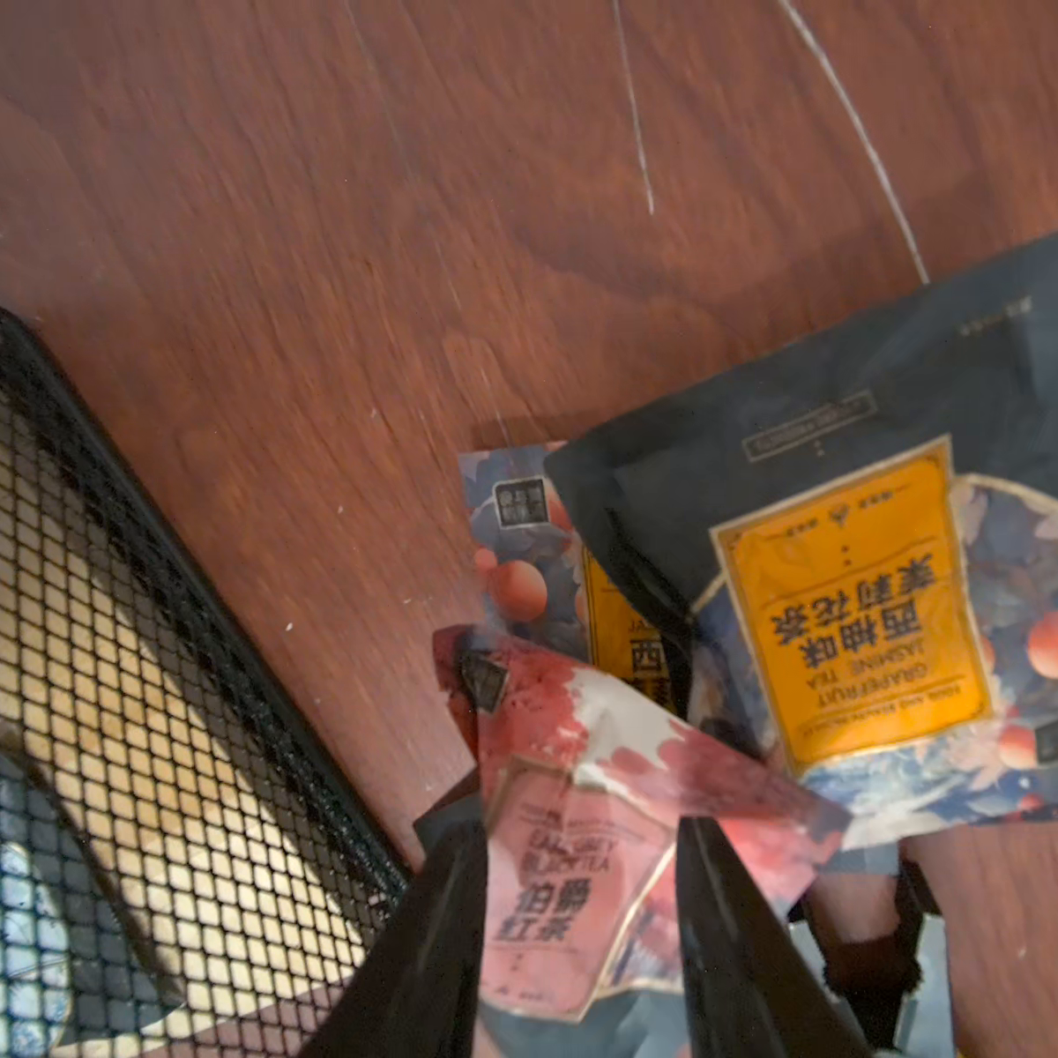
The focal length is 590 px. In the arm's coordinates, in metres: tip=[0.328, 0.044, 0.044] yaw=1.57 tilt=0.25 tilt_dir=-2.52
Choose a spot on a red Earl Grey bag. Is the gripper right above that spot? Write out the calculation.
Red Earl Grey bag: pixel (565, 879)
Going straight down, the gripper lands at: (596, 861)
Error right in the image ≈ -0.004 m
Error up in the image ≈ -0.003 m
Image right, in the arm's axes = (cos(yaw), sin(yaw)) = (cos(1.57), sin(1.57)) = (0.001, 1.000)
Image up, in the arm's axes = (-sin(yaw), cos(yaw)) = (-1.000, 0.001)
Move = error right × image right + error up × image up = -0.004 × (0.001, 1.000) + (-0.003) × (-1.000, 0.001) = (0.003, -0.004) m
New position = tip + move = (0.328, 0.044) + (0.003, -0.004) = (0.331, 0.040) m
Distance to move = √(0.003² + (-0.004)²) = 0.005 m
Lined up (within 0.02 m)? 0.005 < 0.02, so yes
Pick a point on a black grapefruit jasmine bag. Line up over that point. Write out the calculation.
Black grapefruit jasmine bag: pixel (858, 595)
Going straight down, the gripper lands at: (596, 861)
Error right in the image ≈ 0.040 m
Error up in the image ≈ 0.038 m
Image right, in the arm's axes = (cos(yaw), sin(yaw)) = (cos(1.57), sin(1.57)) = (0.001, 1.000)
Image up, in the arm's axes = (-sin(yaw), cos(yaw)) = (-1.000, 0.001)
Move = error right × image right + error up × image up = 0.040 × (0.001, 1.000) + 0.038 × (-1.000, 0.001) = (-0.038, 0.040) m
New position = tip + move = (0.328, 0.044) + (-0.038, 0.040) = (0.290, 0.084) m
Distance to move = √((-0.038)² + 0.040²) = 0.055 m
Lined up to begin with (within 0.02 m)? 0.055 ≥ 0.02, so no
